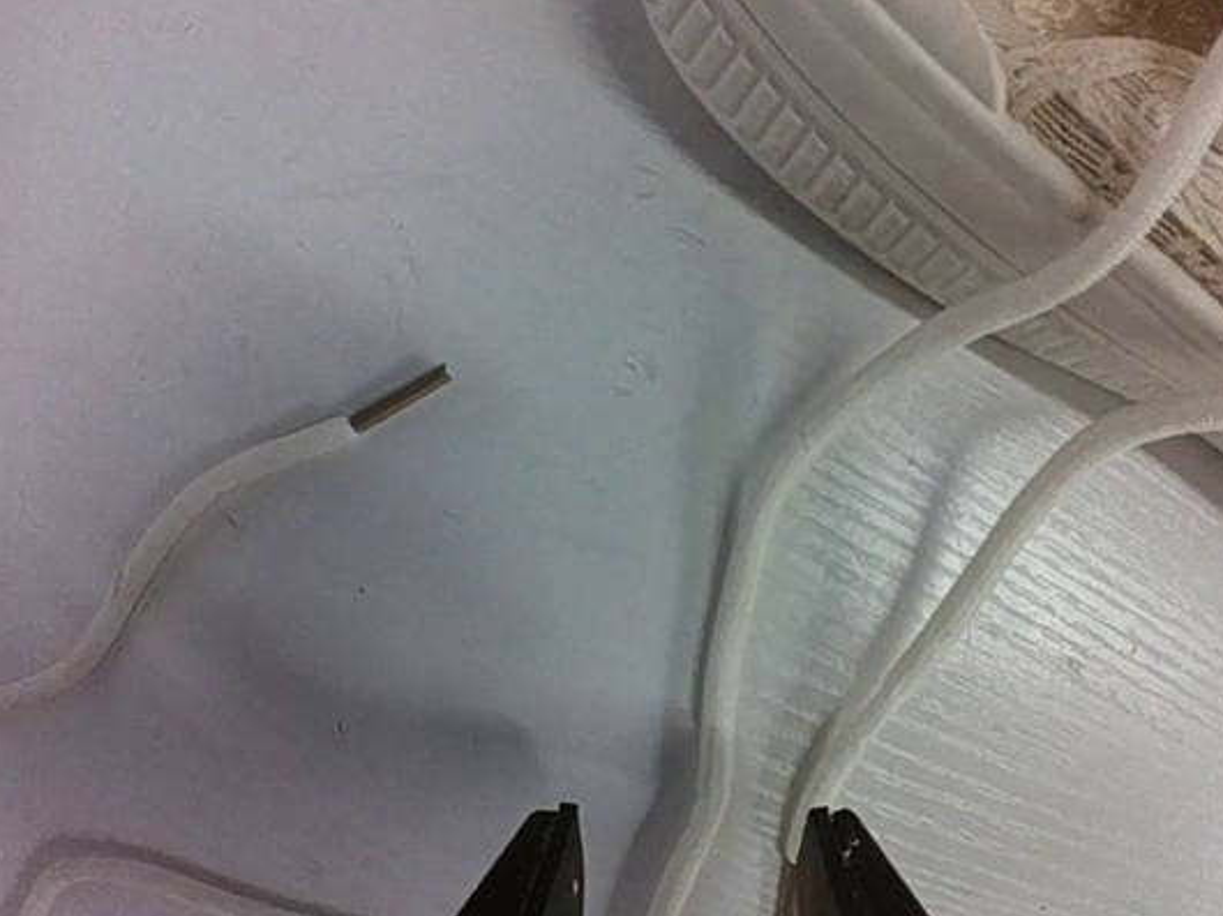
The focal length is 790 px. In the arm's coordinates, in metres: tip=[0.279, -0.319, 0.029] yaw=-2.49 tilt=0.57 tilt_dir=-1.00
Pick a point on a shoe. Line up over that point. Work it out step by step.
Shoe: at (958, 74)
Where the gripper would land: (695, 778)
Offset right in the image ≈ 0.030 m
Offset up in the image ≈ 0.093 m
Image right, in the arm's axes = (cos(yaw), sin(yaw)) = (cos(-2.49), sin(-2.49)) = (-0.795, -0.606)
Image up, in the arm's axes = (-sin(yaw), cos(yaw)) = (0.606, -0.795)
Move = offset right · image right + offset up · image up = 0.030 · (-0.795, -0.606) + 0.093 · (0.606, -0.795) = (0.033, -0.092) m
Goal = tip + move = (0.279, -0.319) + (0.033, -0.092) = (0.312, -0.411) m
Distance to move = √(0.033² + (-0.092)²) = 0.098 m
Lined up before moving (within 0.02 m)? 0.098 ≥ 0.02, so no
